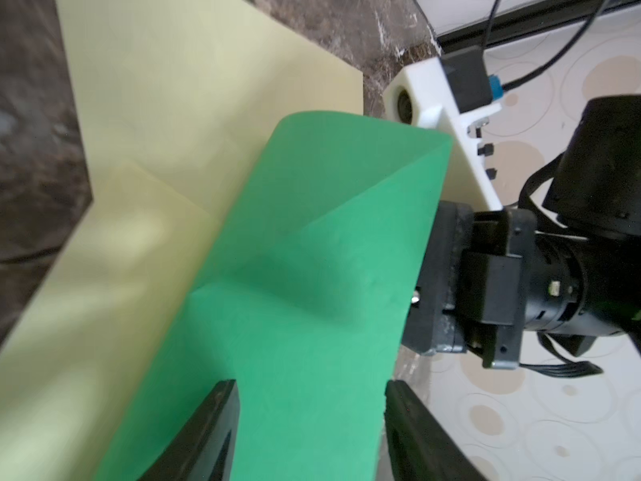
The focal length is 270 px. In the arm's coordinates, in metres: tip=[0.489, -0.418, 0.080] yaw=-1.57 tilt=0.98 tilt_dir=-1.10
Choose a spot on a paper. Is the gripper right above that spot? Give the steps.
Paper: pixel (189, 75)
Spot straight below the gripper: (211, 345)
Offset right in the picture ≈ -0.009 m
Offset up in the picture ≈ 0.113 m
Picture right, in the arm's axes = (cos(yaw), sin(yaw)) = (cos(-1.57), sin(-1.57)) = (0.001, -1.000)
Picture up, in the arm's axes = (-sin(yaw), cos(yaw)) = (1.000, 0.001)
Move = offset right × picture right + offset up × picture up = -0.009 × (0.001, -1.000) + 0.113 × (1.000, 0.001) = (0.113, 0.009) m
New position = tip + move = (0.489, -0.418) + (0.113, 0.009) = (0.602, -0.409) m
Length of the move = √(0.113² + 0.009²) = 0.113 m
Lined up (within 0.02 m)? 0.113 ≥ 0.02, so no
